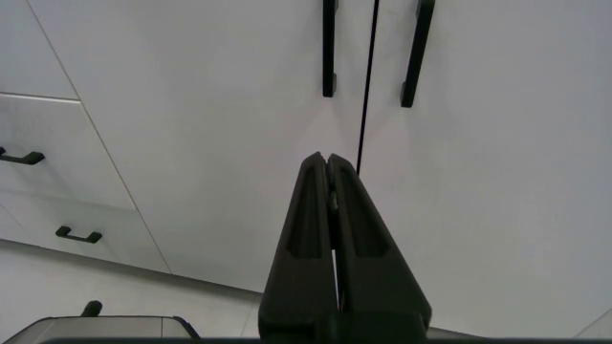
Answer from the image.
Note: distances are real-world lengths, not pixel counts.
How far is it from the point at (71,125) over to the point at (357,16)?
43.7 centimetres.

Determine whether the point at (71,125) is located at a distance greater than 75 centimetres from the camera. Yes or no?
No.

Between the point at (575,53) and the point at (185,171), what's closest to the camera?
The point at (575,53).

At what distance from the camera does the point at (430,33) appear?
28.0 centimetres.

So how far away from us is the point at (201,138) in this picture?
42.4 centimetres.

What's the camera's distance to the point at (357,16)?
29.2 centimetres.

